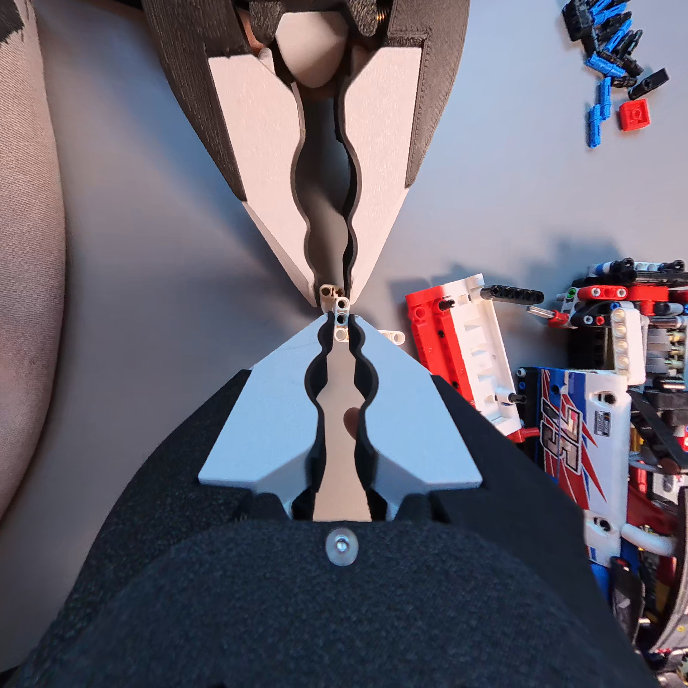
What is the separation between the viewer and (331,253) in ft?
0.558

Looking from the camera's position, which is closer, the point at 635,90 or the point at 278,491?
the point at 278,491

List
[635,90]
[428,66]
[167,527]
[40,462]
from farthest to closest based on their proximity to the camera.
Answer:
1. [635,90]
2. [40,462]
3. [428,66]
4. [167,527]

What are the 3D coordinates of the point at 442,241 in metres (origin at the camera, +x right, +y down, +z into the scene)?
(0.061, -0.063, 0.178)

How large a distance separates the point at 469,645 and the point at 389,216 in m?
0.128

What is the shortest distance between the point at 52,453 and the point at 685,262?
1.339ft

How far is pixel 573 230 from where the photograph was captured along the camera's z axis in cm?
18.7

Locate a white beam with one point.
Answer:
(341, 318)

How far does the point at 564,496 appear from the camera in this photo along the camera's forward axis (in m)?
0.160

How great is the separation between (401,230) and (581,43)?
0.554ft

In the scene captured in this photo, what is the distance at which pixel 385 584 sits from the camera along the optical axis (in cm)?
4.5

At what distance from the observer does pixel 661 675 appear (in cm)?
14.8

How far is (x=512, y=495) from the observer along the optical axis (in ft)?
0.200

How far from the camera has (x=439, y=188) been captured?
6.94 inches

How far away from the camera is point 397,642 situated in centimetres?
4.0

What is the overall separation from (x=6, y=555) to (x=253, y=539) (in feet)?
0.693

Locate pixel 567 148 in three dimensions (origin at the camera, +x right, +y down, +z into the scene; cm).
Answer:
(14.3, -12.5, 18.4)

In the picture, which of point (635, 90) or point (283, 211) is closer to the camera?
point (283, 211)
